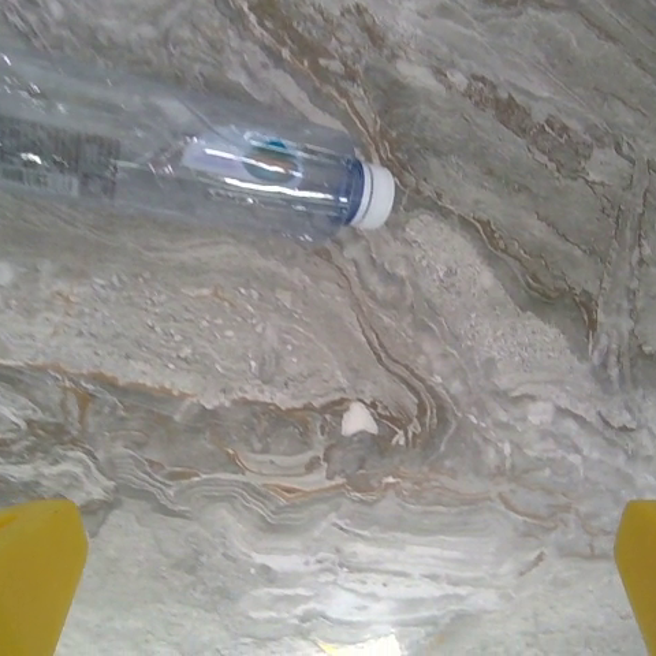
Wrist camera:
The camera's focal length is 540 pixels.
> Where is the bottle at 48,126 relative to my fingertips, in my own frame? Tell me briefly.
It needs 10.7 cm left, 5.5 cm up and 13.1 cm forward.
